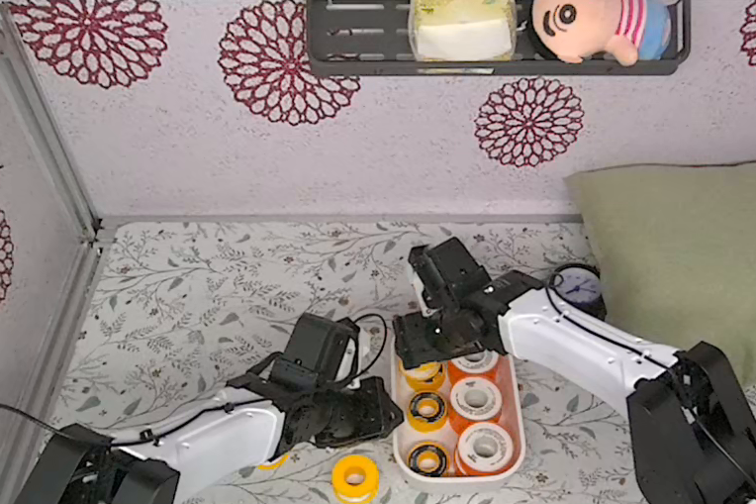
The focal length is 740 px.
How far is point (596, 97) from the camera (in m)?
1.122
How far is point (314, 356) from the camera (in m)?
0.745
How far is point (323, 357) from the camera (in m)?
0.760
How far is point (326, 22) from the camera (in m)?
0.934
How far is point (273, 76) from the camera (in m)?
1.082
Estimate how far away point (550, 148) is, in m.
1.198
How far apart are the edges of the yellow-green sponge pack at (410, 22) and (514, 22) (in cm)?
12.9
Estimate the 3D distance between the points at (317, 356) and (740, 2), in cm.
76.7
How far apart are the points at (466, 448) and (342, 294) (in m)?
0.337
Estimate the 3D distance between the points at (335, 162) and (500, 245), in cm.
30.0
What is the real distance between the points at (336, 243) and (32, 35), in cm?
52.7
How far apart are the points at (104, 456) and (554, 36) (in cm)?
67.6
